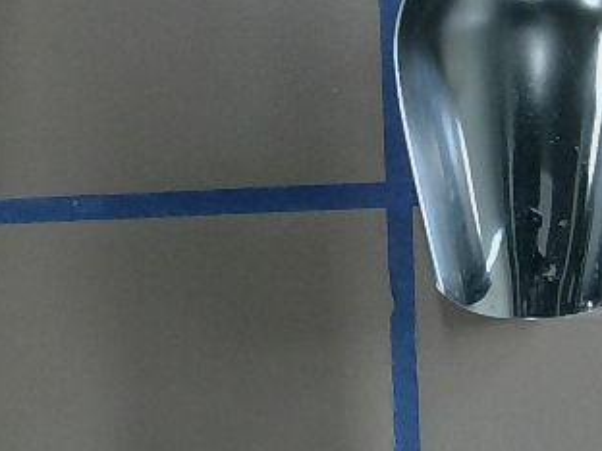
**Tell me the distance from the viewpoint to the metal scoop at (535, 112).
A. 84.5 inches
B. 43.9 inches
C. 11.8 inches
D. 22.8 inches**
C.

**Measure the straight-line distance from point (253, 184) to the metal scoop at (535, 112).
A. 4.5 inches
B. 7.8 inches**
A.

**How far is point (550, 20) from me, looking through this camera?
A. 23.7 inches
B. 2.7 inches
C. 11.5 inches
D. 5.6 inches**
C.

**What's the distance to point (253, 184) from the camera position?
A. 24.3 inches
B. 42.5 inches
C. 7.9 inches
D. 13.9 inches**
D.

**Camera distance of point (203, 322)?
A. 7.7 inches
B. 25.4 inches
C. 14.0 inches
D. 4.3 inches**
C.

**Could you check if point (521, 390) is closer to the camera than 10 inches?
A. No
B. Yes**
A.

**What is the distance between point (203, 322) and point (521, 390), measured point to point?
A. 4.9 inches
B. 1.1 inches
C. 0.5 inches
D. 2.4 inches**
A.

